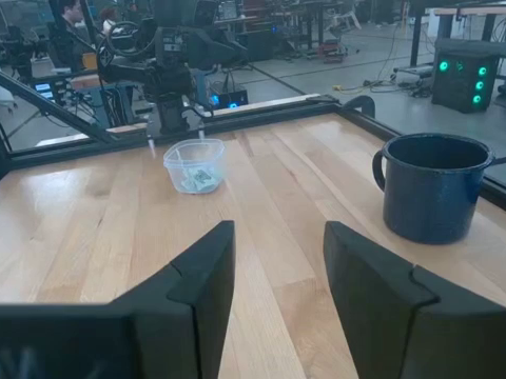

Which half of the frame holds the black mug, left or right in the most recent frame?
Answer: Right
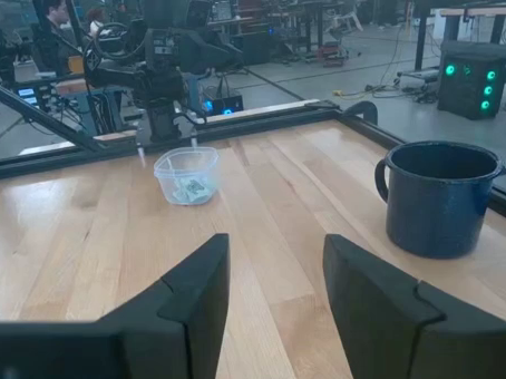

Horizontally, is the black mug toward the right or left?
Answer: Right
